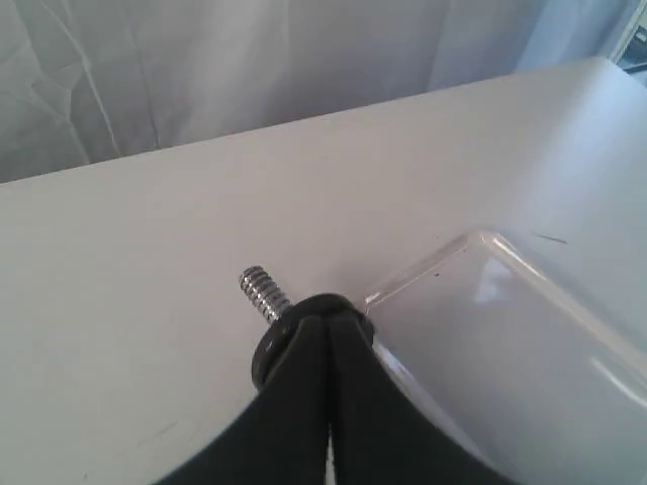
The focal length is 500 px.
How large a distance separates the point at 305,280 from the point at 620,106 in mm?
566

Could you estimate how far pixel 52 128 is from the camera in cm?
55.9

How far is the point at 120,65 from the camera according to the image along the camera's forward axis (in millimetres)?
542

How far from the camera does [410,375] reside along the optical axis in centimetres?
41.0

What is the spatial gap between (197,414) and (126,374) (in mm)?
67

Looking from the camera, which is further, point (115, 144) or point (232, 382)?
point (115, 144)

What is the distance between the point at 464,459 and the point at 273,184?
0.50 m

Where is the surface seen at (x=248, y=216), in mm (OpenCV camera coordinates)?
(-77, -3, 519)

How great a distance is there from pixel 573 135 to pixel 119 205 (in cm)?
57.3

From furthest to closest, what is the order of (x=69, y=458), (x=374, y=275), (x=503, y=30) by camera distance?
1. (x=503, y=30)
2. (x=374, y=275)
3. (x=69, y=458)

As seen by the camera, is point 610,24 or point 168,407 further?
point 610,24

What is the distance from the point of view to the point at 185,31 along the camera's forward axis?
21.40 inches

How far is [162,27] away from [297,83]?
18.0 cm

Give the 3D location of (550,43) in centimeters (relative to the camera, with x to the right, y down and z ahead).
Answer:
(38.5, -29.6, 84.6)

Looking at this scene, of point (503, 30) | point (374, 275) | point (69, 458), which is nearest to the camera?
point (69, 458)

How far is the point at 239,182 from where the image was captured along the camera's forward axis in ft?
1.81

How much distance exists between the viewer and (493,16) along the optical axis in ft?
2.35

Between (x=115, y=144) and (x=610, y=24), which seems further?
(x=610, y=24)

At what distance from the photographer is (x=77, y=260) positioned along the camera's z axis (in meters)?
0.47

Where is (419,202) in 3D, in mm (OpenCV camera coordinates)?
(108, -19, 554)

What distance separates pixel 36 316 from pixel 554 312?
45.6cm

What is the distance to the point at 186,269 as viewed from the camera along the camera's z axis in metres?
0.47

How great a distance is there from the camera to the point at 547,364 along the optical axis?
1.399 feet
